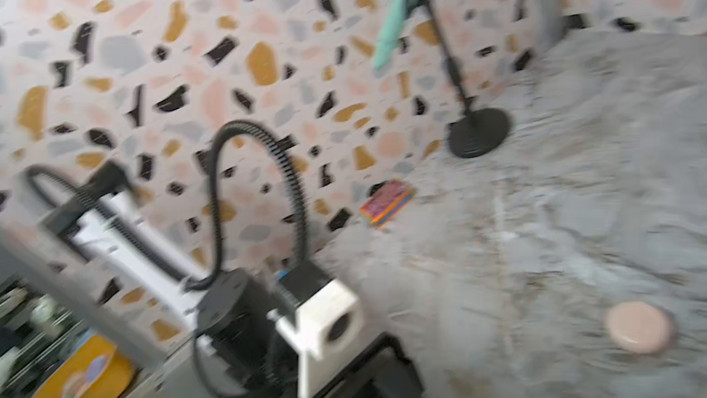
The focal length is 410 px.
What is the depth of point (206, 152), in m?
0.715
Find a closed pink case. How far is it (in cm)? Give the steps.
Location: (640, 327)
Edge pixels: (630, 352), (648, 303)
Apparent span = sqrt((648 - 630)**2 + (352 - 303)**2) = 52 px
Physical span ~ 4.8 cm
Depth = focal length * physical span / apparent span = 410 * 4.8 / 52 = 37.8 cm
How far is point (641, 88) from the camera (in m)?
0.614
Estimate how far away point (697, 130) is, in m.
0.517
